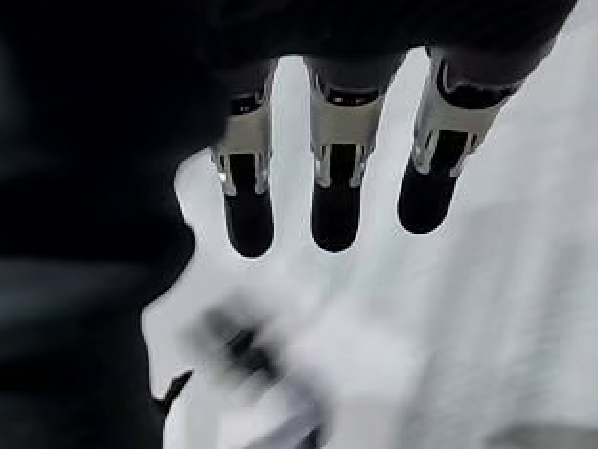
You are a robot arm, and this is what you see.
Does point [587, 423] appear closer to the camera than point [131, 388] in this picture? Yes or no?
Answer:
no
Does point [96, 426] appear closer to the camera than point [524, 283] in this picture? Yes or no?
Answer:
yes
Find the distance between point [390, 45] and the camera.
Answer:
7.2 cm
How much distance lies between point [524, 283] and point [418, 14], point to point?
Answer:
50.5 cm
Camera distance of point [62, 417]?
Answer:
5.9 cm
